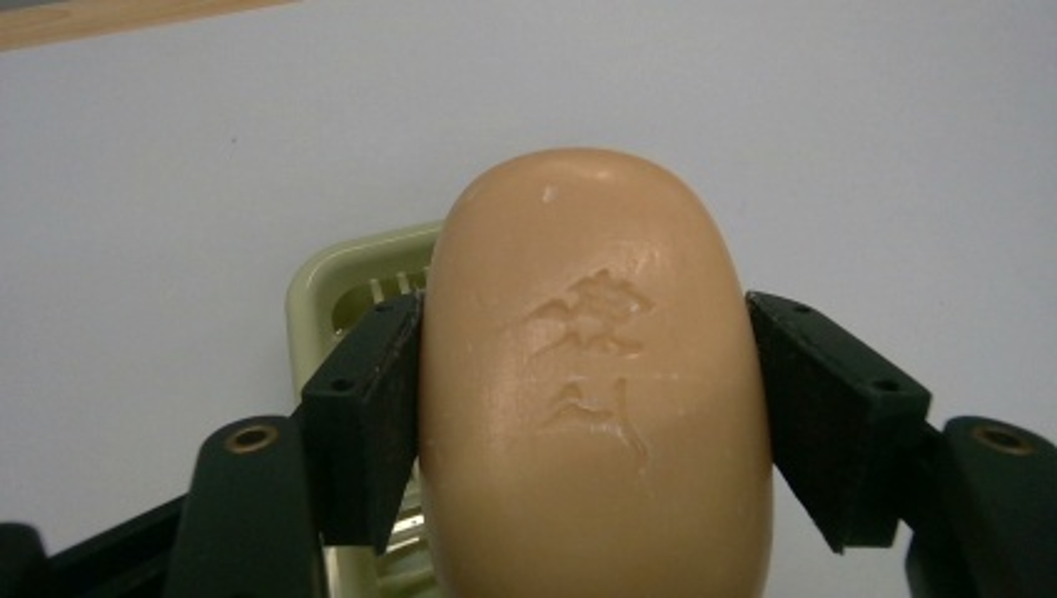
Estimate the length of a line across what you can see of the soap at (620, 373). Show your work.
True span ≈ 5.2 cm
Opposite edges: (422, 373), (759, 373)
Span in the image = 759 − 422 = 337 px
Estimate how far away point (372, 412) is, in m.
0.069
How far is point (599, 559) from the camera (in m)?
0.069
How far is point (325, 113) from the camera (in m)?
0.233
